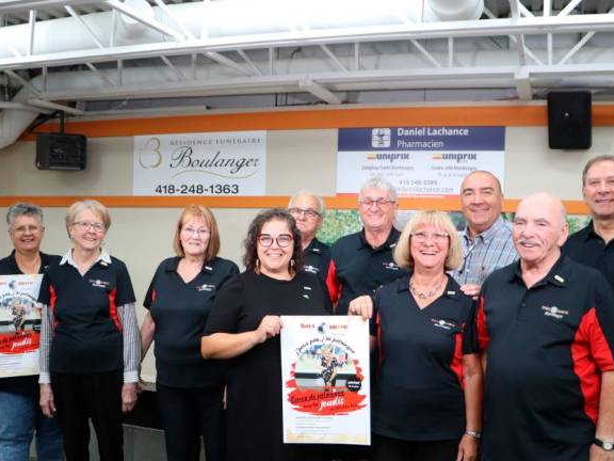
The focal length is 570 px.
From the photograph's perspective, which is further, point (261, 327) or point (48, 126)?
point (48, 126)

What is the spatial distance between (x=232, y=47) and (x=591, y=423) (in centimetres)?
307

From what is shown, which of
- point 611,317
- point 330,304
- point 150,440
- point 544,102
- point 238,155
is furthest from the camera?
point 238,155

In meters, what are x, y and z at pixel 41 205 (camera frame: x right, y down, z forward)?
(-3.04, -0.29, 6.62)

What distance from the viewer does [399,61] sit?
470 centimetres

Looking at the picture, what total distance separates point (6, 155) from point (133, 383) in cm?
516

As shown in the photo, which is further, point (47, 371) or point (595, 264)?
point (47, 371)

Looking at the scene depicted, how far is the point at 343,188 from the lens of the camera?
17.9ft

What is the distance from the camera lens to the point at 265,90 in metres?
5.33

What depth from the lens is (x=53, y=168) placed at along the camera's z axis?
614 centimetres

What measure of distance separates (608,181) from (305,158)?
3594 millimetres

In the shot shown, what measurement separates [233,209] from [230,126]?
0.84 metres

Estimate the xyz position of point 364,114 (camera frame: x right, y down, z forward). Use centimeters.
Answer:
(53, -108, 533)

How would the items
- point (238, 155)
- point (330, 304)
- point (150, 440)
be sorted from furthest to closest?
point (238, 155), point (150, 440), point (330, 304)

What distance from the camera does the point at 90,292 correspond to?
2.74 metres

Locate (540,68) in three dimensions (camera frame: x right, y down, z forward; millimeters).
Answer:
(1694, -1169, 4090)

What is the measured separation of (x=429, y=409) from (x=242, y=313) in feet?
2.38

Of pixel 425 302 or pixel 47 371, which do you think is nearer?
pixel 425 302

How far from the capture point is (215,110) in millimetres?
5843

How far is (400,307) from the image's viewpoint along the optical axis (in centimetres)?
201

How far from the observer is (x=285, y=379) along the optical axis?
2040 millimetres

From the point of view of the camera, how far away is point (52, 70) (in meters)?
5.89

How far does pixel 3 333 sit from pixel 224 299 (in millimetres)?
1467
